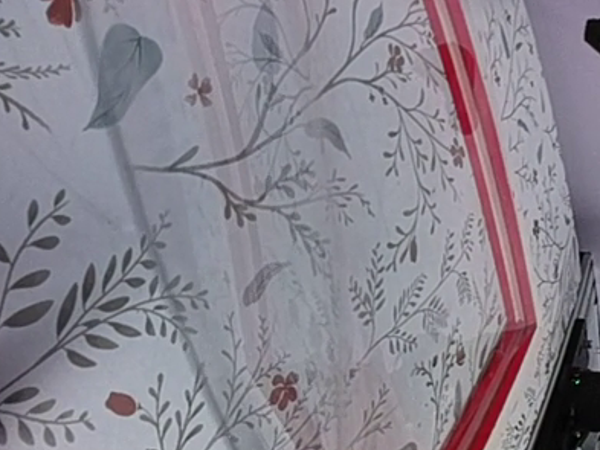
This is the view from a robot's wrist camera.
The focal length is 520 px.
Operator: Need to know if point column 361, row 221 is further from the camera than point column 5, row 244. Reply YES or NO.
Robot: YES
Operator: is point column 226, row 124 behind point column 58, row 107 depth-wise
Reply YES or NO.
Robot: YES
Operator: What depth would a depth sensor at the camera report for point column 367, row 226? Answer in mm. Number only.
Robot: 214
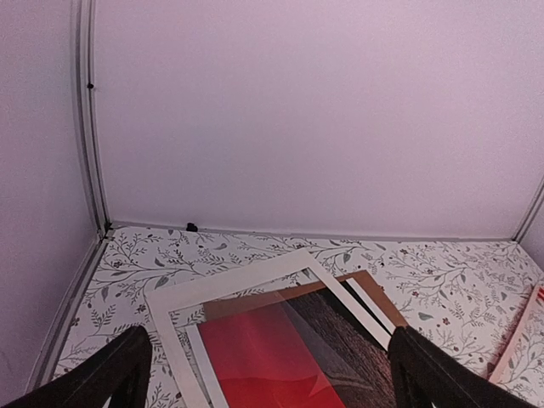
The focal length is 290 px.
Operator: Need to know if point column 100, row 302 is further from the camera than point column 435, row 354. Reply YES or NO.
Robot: YES
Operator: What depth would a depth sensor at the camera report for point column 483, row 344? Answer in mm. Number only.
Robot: 372
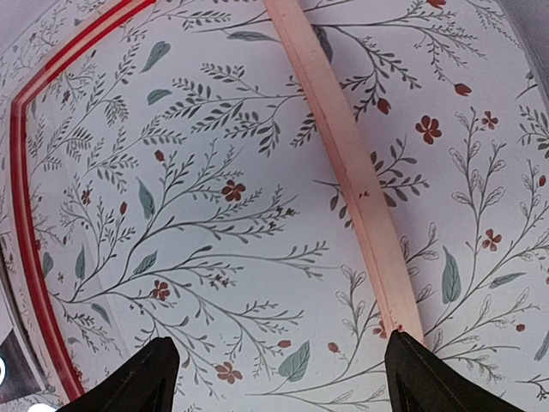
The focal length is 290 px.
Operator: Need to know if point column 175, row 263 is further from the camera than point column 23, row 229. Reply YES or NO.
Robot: NO
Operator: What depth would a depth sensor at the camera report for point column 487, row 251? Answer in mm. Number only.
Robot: 146
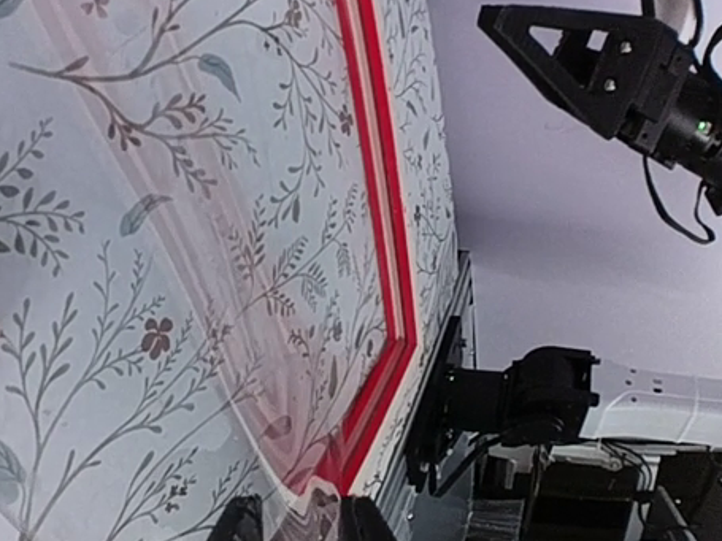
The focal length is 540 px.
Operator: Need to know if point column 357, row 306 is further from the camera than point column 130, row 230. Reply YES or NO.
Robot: YES
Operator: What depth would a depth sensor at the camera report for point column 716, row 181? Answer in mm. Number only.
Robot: 289
